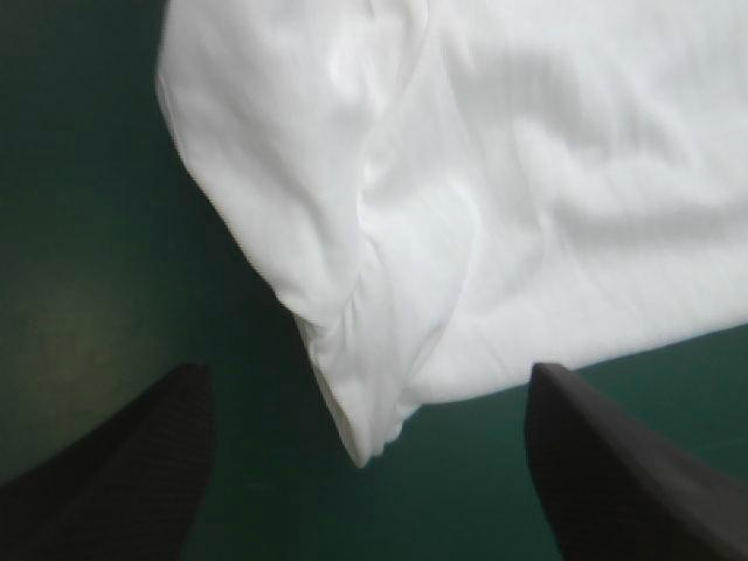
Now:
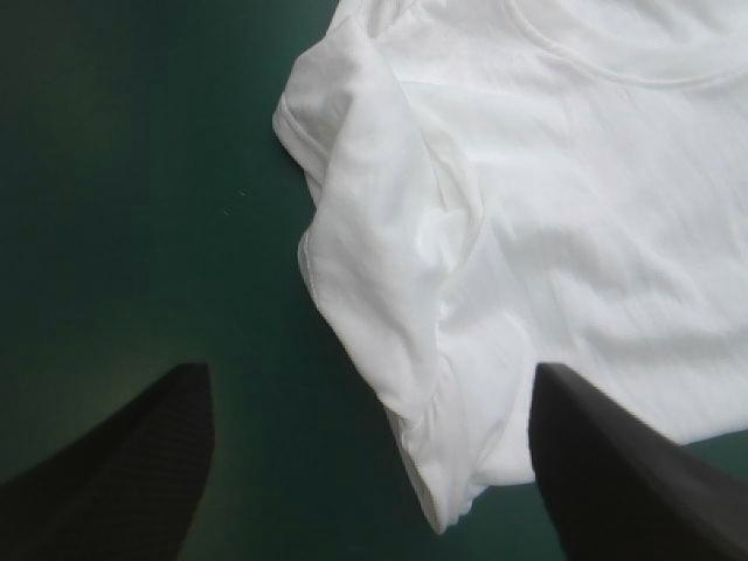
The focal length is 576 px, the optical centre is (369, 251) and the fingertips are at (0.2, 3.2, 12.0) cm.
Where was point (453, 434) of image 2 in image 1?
[378, 343]
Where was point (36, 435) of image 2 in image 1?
out of view
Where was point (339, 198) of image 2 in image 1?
out of view
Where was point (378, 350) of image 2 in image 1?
[275, 229]
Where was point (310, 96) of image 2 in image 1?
out of view
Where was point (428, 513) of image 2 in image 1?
[346, 441]
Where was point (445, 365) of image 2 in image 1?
[370, 251]
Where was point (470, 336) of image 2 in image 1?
[404, 211]
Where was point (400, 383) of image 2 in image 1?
[307, 277]
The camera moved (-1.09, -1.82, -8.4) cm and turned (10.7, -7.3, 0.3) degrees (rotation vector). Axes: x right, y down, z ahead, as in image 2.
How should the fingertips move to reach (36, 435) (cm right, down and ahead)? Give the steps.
In image 1: out of view, so can't triangulate
Depth by eye ≈ 30.3 cm
Right of the camera ≈ -17.2 cm
Down from the camera ≈ 9.5 cm
From the fingertips = (right, down, depth) - fingertips = (-17.2, 9.5, 30.3) - (0.2, 3.2, 12.0) = (-17.4, 6.3, 18.3) cm
Between the fingers? no
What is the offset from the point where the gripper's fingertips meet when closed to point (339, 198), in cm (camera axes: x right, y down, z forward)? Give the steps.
In image 1: out of view, so can't triangulate
Depth by eye ≈ 26.0 cm
Right of the camera = (x - centre x) · depth / focal length = (339 - 369) · 26.0 / 576 = -1.4 cm
Down from the camera = (y - centre y) · depth / focal length = (198 - 251) · 26.0 / 576 = -2.4 cm
From the fingertips = (right, down, depth) - fingertips = (-1.4, -2.4, 26.0) - (0.2, 3.2, 12.0) = (-1.6, -5.6, 14.0) cm
Between the fingers? no
